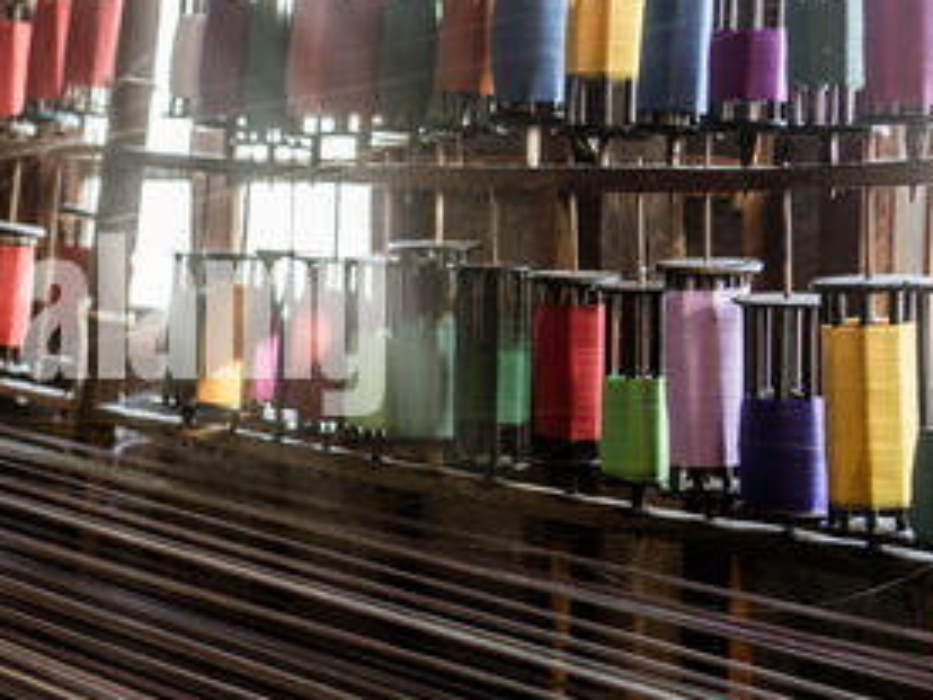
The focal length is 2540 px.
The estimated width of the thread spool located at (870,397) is 0.06 m.
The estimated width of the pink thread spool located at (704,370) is 0.05 m.
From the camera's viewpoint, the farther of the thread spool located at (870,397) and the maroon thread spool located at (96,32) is the maroon thread spool.
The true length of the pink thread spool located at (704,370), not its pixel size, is 0.15 m.
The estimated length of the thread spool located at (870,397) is 0.16 m.
